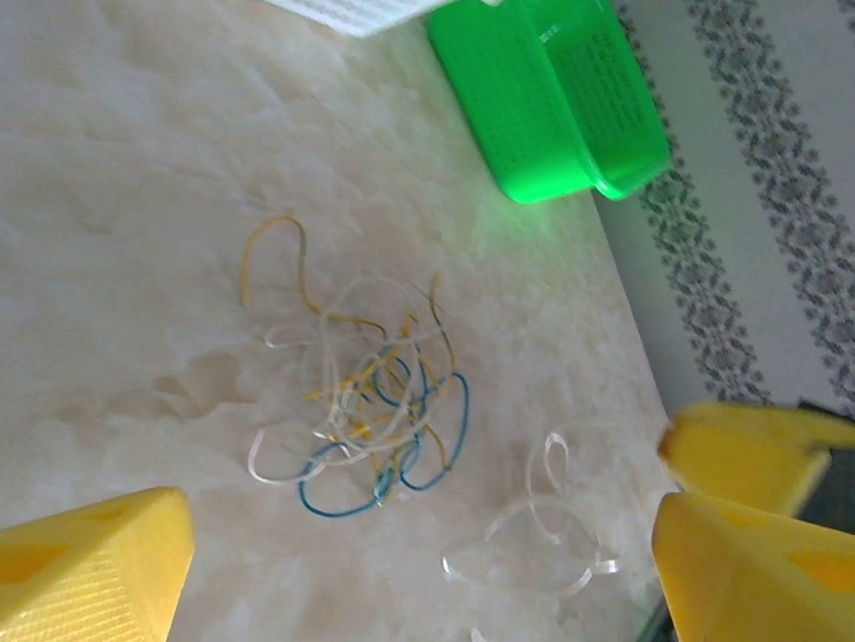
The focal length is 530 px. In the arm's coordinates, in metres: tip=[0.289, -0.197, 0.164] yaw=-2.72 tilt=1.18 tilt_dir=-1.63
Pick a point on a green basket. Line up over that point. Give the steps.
Green basket: at (544, 74)
Spot straight below the gripper: (103, 561)
Offset right in the image ≈ 0.180 m
Offset up in the image ≈ 0.349 m
Image right, in the arm's axes = (cos(yaw), sin(yaw)) = (cos(-2.72), sin(-2.72)) = (-0.912, -0.409)
Image up, in the arm's axes = (-sin(yaw), cos(yaw)) = (0.409, -0.912)
Move = offset right · image right + offset up · image up = 0.180 · (-0.912, -0.409) + 0.349 · (0.409, -0.912) = (-0.021, -0.392) m
New position = tip + move = (0.289, -0.197) + (-0.021, -0.392) = (0.268, -0.589) m
Distance to move = √((-0.021)² + (-0.392)²) = 0.393 m
Lined up already (within 0.02 m)? 0.393 ≥ 0.02, so no
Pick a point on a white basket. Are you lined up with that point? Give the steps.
White basket: at (352, 20)
Spot straight below the gripper: (103, 561)
Offset right in the image ≈ 0.053 m
Offset up in the image ≈ 0.345 m
Image right, in the arm's axes = (cos(yaw), sin(yaw)) = (cos(-2.72), sin(-2.72)) = (-0.912, -0.409)
Image up, in the arm's axes = (-sin(yaw), cos(yaw)) = (0.409, -0.912)
Move = offset right · image right + offset up · image up = 0.053 · (-0.912, -0.409) + 0.345 · (0.409, -0.912) = (0.093, -0.336) m
New position = tip + move = (0.289, -0.197) + (0.093, -0.336) = (0.382, -0.533) m
Distance to move = √(0.093² + (-0.336)²) = 0.349 m
Lined up (within 0.02 m)? 0.349 ≥ 0.02, so no
